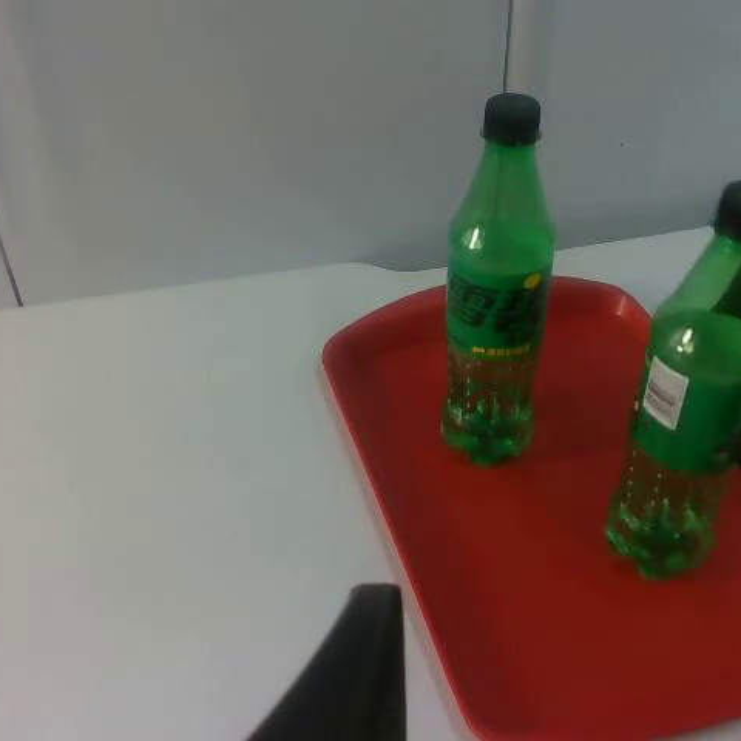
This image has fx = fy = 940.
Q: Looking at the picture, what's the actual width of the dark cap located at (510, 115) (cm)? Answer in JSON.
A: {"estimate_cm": 2.7}
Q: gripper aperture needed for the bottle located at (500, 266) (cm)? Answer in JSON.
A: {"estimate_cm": 5.7}
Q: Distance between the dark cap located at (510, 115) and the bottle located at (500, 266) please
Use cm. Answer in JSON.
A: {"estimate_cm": 8.1}
